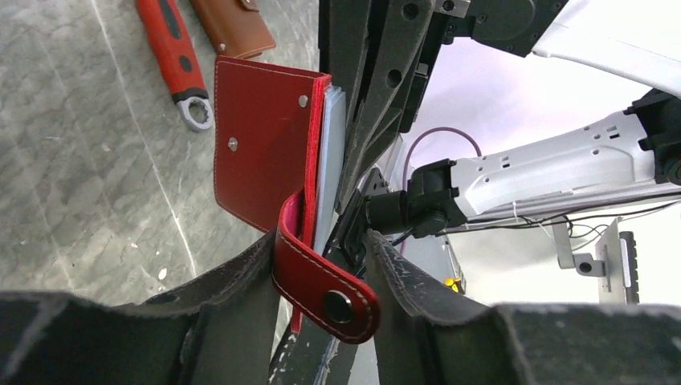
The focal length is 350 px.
Which would the camera see as farther away: the point at [293, 273] or the point at [647, 158]? Answer in a sentence.
Answer:
The point at [647, 158] is the more distant one.
What is the distance between the camera and the point at [470, 168]? No need to be exact. Answer in a sentence.
Answer:
Its depth is about 17 in.
what depth is the point at [442, 135] at
No need to be exact. Answer in a sentence.
Answer:
Its depth is about 29 in.
